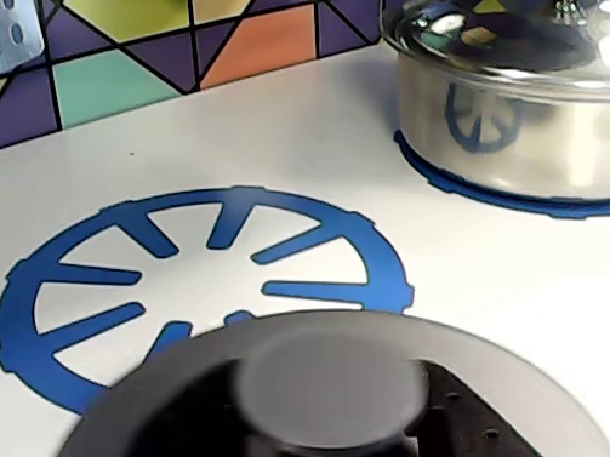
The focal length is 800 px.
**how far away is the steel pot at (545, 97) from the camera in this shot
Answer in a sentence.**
Measured from the camera, the steel pot at (545, 97) is 0.198 metres away.

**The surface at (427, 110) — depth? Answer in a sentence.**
The camera sees the surface at (427, 110) at a depth of 0.227 metres.

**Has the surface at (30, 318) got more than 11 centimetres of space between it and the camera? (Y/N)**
Y

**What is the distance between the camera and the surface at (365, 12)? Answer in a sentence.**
The camera is separated from the surface at (365, 12) by 0.347 metres.

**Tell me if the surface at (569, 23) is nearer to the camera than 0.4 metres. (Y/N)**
Y

